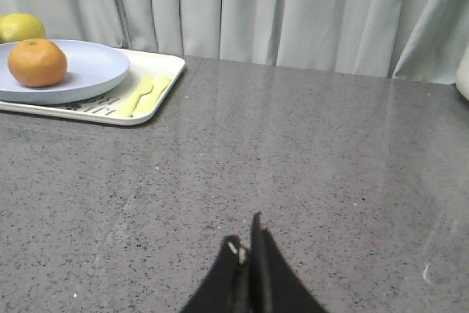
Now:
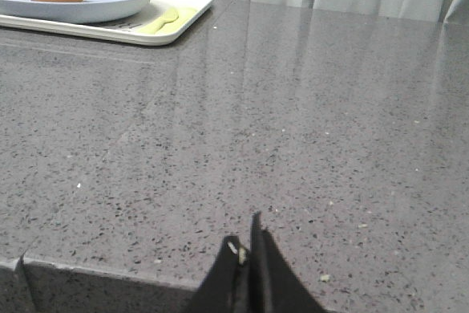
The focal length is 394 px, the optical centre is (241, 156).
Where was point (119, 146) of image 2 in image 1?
[105, 249]
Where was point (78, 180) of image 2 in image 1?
[73, 290]
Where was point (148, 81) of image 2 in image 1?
[128, 170]
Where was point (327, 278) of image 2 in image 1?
out of view
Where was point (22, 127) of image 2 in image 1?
[21, 233]
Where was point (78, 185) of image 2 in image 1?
[74, 295]
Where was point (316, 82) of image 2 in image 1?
[274, 160]
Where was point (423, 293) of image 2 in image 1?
out of view
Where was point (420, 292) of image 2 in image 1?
out of view
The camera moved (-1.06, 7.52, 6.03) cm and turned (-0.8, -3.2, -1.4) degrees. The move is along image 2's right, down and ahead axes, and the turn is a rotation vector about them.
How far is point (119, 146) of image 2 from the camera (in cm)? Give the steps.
Same point in image 1: (105, 249)
Lens distortion: small
Corrected for the turn = (105, 249) rotated by (0.8, 3.2, 1.4) degrees = (127, 239)
Parallax in y = 239 − 146 = 93 px
Pixels from centre = 239 − 156 = 83 px
Depth = (focal length × move down − pixels from centre × move ahead) / parallax = (394 × 7.52 − 83 × 6.03) / 93 = (2962.88 − 500.49) / 93 = 2462.39 / 93 = 26.5 cm
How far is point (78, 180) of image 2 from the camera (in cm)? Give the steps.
Same point in image 1: (73, 290)
Lens distortion: small
Corrected for the turn = (73, 290) rotated by (0.8, 3.2, 1.4) degrees = (96, 277)
Parallax in y = 277 − 180 = 97 px
Pixels from centre = 277 − 156 = 121 px
Depth = (focal length × move down − pixels from centre × move ahead) / parallax = (394 × 7.52 − 121 × 6.03) / 97 = (2962.88 − 729.63) / 97 = 2233.25 / 97 = 23.0 cm
